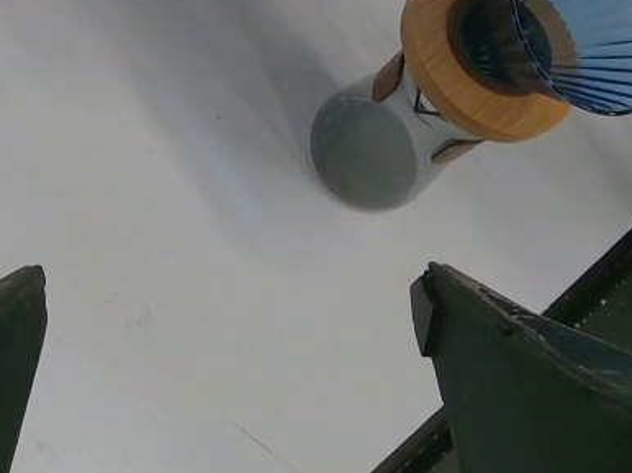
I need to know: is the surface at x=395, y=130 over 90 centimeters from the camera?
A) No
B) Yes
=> A) No
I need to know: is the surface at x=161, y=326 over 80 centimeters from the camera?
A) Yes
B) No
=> B) No
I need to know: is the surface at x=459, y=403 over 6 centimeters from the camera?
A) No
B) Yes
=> B) Yes
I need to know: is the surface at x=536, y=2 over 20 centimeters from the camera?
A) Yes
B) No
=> A) Yes
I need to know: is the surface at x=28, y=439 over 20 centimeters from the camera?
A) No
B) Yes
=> B) Yes
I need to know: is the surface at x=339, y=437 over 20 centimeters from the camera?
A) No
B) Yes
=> B) Yes
